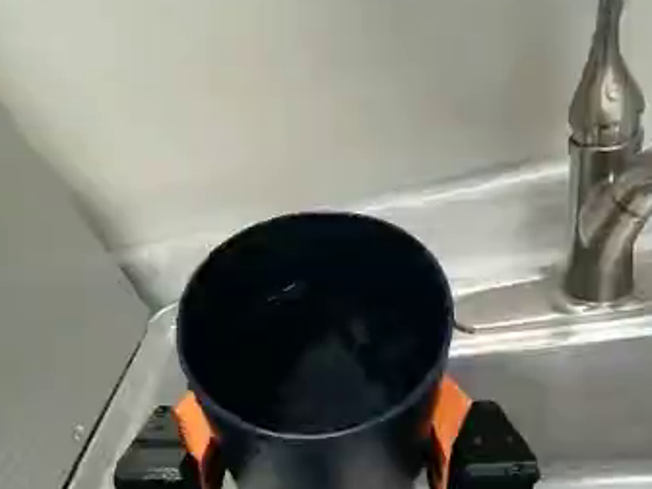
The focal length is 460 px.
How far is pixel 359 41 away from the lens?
0.435 meters

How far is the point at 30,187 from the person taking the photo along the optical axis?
43.0 centimetres

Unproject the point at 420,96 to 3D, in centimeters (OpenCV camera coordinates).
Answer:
(8.8, -13.7, 45.6)

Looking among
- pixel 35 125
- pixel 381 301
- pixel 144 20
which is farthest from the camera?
pixel 35 125

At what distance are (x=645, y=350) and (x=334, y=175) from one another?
0.334 meters

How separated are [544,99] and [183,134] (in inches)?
13.91

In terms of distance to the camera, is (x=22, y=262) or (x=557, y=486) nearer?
(x=22, y=262)

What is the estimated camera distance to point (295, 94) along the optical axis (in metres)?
0.466

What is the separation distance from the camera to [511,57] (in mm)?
430

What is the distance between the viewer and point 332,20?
427mm

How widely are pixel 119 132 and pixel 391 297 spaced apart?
0.438 meters

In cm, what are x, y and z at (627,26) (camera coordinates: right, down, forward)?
(25.0, -17.9, 40.8)

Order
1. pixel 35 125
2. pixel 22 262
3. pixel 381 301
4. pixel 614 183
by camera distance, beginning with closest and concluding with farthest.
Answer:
pixel 381 301
pixel 614 183
pixel 22 262
pixel 35 125

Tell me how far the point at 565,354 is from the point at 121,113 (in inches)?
19.31

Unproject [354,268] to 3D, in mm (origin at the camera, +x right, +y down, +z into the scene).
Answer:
(10, 9, 167)

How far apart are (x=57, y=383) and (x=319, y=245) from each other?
0.368 metres

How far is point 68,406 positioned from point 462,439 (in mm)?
409

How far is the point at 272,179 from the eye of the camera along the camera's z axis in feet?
1.702

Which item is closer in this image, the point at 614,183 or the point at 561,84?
the point at 614,183

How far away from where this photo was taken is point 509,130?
46.5cm

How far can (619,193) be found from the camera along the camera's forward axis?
305 millimetres

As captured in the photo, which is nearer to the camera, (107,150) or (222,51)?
(222,51)

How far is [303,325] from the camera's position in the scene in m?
0.180
